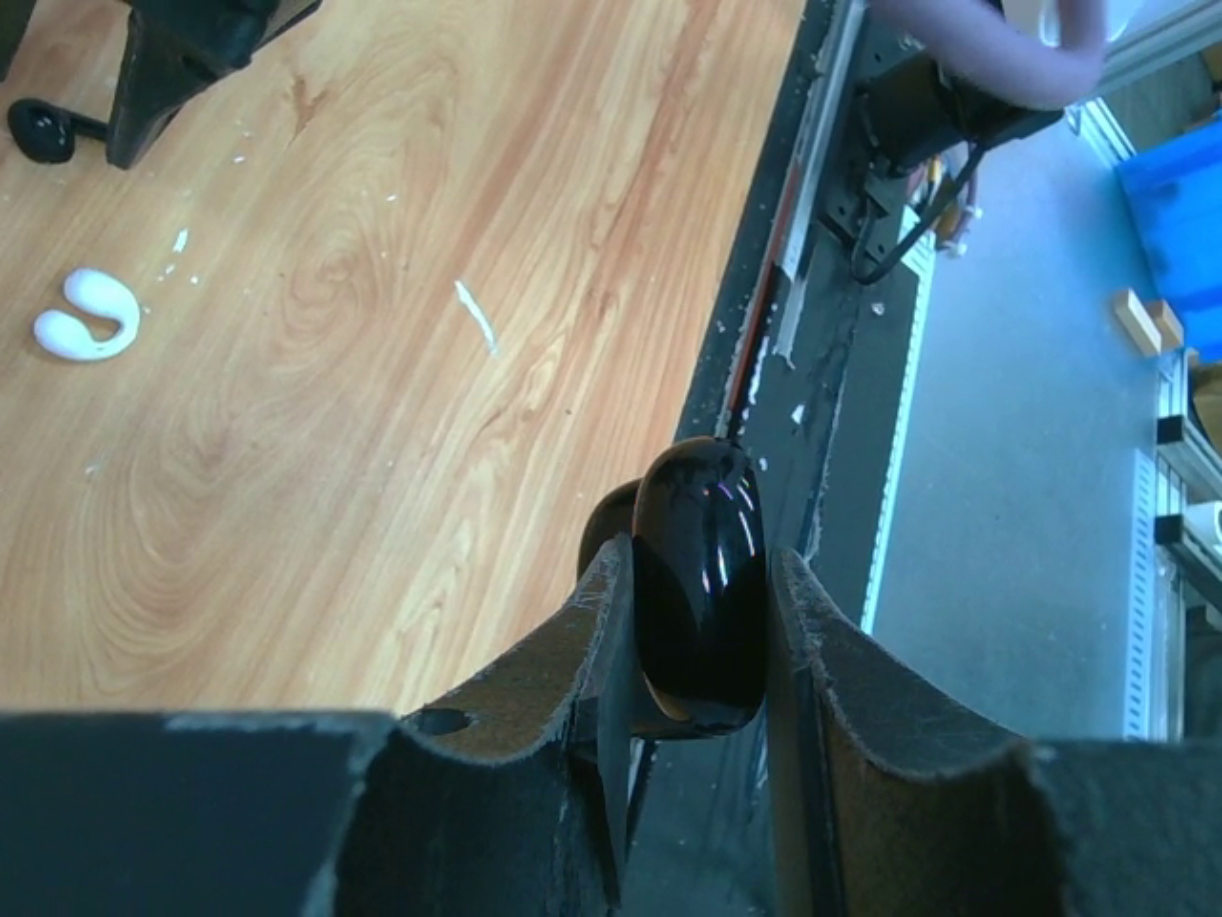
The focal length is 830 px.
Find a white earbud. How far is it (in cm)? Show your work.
Pixel: (94, 291)
Opposite edges: (63, 358), (119, 283)
Apparent size = √((119 - 63)² + (358 - 283)²) = 94 px
Physical size ≈ 2.7 cm
Distance from the camera = focal length · physical size / apparent size = 830 · 2.7 / 94 = 23.8 cm
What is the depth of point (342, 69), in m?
0.321
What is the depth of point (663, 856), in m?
0.363
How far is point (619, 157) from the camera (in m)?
0.409
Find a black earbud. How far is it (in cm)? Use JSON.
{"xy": [42, 125], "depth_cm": 24.6}
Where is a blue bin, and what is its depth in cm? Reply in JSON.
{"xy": [1207, 182], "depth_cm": 80.8}
